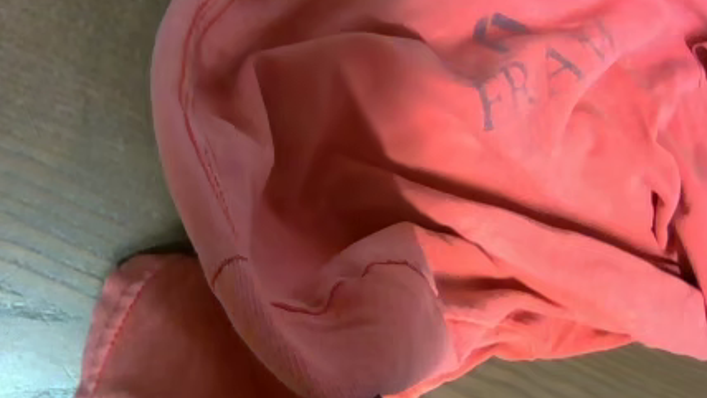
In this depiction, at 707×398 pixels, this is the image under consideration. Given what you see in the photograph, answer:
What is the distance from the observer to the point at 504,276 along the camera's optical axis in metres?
0.250

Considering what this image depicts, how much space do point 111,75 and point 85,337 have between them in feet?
0.329

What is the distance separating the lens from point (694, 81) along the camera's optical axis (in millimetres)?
301

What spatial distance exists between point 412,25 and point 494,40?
0.043 m

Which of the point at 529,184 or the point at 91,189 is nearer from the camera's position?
the point at 91,189

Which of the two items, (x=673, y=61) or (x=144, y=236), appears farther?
(x=673, y=61)

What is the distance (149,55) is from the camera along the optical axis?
0.209 m

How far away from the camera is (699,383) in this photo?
320 millimetres

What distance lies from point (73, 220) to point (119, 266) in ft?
0.079

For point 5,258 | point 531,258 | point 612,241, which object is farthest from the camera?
point 612,241

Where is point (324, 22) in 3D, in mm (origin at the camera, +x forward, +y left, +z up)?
(227, 12, 73)

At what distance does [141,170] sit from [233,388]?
0.300ft

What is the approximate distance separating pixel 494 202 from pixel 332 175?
0.080m

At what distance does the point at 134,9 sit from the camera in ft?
0.680

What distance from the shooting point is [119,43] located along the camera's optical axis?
205 mm

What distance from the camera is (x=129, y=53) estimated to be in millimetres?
206

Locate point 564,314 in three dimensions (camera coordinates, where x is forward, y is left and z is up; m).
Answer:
(0.257, -0.101, -0.056)

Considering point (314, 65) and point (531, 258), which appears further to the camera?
point (531, 258)

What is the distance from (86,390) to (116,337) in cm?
2.2

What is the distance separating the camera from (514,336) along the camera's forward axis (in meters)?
0.251

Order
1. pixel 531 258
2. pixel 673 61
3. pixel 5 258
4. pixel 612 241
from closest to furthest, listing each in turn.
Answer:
1. pixel 5 258
2. pixel 531 258
3. pixel 612 241
4. pixel 673 61

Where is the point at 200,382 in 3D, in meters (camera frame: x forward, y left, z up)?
(0.201, 0.059, -0.070)

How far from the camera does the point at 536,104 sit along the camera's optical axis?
256 millimetres
